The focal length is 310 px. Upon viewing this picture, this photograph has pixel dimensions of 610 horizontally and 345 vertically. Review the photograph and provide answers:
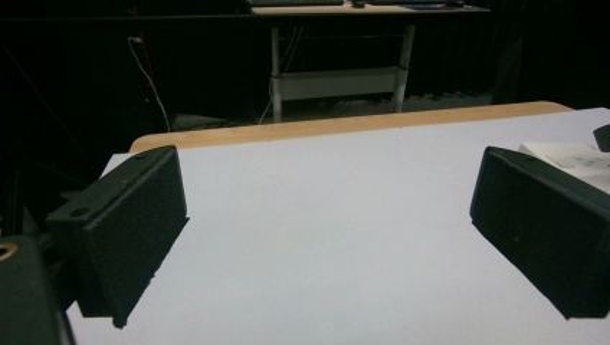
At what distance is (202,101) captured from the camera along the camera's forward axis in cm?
201.3

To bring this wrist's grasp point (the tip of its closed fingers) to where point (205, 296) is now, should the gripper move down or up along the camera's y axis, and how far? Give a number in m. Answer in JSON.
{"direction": "down", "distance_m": 0.089}

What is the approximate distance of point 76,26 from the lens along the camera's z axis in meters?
0.931

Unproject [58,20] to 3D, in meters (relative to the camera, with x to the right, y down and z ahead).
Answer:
(-0.727, -0.448, 0.912)

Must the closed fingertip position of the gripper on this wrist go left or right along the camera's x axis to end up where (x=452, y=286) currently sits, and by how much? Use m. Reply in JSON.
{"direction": "right", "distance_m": 0.103}

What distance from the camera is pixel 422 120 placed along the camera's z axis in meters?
0.560

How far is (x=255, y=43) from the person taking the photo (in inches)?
80.17

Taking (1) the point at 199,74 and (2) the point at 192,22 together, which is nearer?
(2) the point at 192,22

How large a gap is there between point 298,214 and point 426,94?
2682mm

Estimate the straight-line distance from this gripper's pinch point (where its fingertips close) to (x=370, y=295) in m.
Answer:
0.153

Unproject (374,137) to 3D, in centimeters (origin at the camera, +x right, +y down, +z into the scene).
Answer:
(10.3, -5.2, 46.1)

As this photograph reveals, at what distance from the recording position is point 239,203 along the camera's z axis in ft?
1.064

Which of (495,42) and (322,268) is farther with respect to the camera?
(495,42)

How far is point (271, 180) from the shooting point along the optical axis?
1.187 ft

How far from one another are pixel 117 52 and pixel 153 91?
1.842 feet

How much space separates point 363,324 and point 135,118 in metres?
1.435

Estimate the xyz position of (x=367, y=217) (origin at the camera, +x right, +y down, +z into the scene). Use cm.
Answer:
(6.1, 4.4, 30.5)

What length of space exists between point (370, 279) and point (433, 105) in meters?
2.607

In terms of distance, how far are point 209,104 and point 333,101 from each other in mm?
977

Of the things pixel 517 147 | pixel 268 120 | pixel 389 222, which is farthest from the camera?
pixel 268 120

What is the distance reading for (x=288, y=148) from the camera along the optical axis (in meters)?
0.427

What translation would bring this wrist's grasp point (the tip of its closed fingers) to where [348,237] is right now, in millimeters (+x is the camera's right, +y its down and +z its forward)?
(29, 57, 170)

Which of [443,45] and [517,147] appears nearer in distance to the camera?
[517,147]

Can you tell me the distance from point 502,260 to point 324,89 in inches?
65.07

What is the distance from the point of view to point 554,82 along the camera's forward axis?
3.235 ft

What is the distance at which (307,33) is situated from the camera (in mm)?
2055

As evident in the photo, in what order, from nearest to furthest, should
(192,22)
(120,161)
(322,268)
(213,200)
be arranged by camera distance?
(322,268)
(213,200)
(120,161)
(192,22)
